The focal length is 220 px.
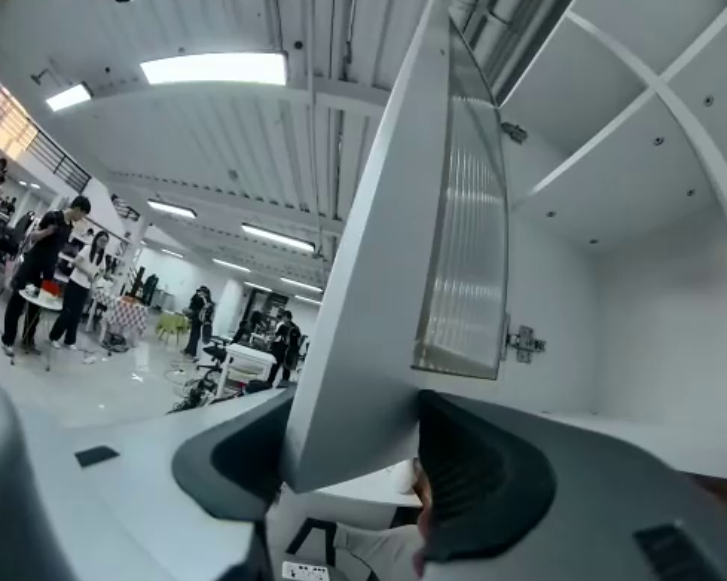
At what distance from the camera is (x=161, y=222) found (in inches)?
148.32

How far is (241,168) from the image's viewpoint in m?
2.377

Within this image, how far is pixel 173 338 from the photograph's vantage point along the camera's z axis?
3.928 m

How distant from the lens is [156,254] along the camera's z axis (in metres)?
4.272

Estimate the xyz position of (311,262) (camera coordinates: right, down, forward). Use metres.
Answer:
(-1.014, -0.551, 4.303)

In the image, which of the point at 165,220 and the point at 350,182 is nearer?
the point at 350,182

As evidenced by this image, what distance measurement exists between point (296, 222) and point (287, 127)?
1.503m

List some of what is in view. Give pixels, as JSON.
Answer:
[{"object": "open cabinet door", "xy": [394, 253]}, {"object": "chair", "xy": [382, 556]}]

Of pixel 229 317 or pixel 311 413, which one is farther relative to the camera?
pixel 229 317

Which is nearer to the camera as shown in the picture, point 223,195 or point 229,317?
point 223,195

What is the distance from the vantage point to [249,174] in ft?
8.106

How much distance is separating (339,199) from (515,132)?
2.489 meters

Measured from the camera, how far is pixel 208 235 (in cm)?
410.9

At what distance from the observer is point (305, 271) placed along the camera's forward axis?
4.516m

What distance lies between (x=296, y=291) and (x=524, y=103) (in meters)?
4.777

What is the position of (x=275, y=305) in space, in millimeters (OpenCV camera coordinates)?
(-1954, 336, 4821)

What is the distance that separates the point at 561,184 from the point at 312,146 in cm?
217.0

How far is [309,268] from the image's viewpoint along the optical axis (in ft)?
14.513
